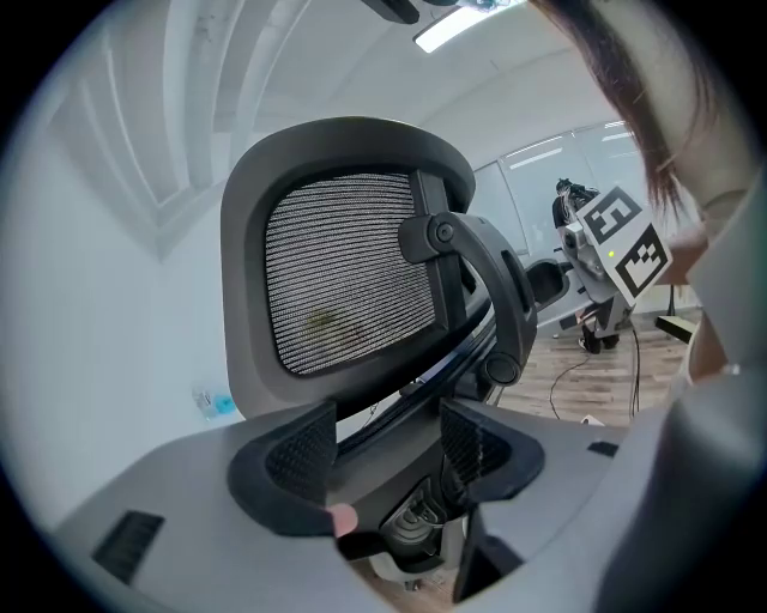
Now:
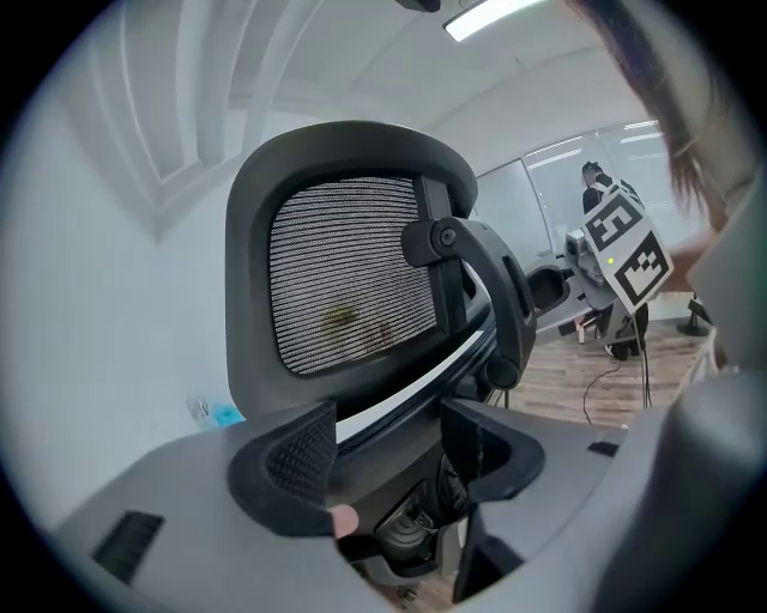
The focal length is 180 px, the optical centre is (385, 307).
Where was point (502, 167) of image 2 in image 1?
[480, 169]
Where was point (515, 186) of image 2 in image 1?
[492, 188]
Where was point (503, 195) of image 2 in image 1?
[480, 198]
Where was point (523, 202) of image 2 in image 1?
[498, 204]
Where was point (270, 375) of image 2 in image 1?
moved
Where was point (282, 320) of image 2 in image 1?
moved
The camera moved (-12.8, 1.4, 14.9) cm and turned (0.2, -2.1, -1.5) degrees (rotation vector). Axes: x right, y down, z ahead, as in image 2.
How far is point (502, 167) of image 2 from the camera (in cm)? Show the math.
Same point in image 1: (480, 169)
Lens distortion: too large to triangulate
Depth by eye ~ 168.9 cm
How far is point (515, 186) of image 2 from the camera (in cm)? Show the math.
Same point in image 1: (492, 188)
Lens distortion: too large to triangulate
Depth by eye ~ 168.9 cm
